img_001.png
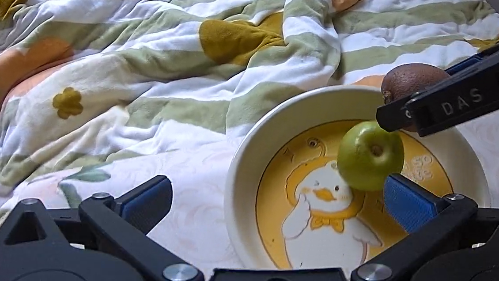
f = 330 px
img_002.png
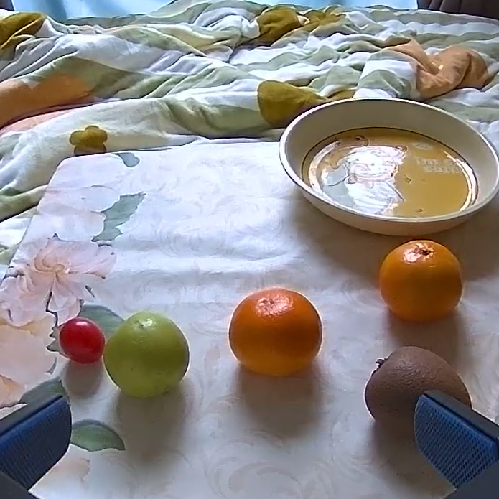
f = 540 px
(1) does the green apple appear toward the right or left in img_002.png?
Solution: left
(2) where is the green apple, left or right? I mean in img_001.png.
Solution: right
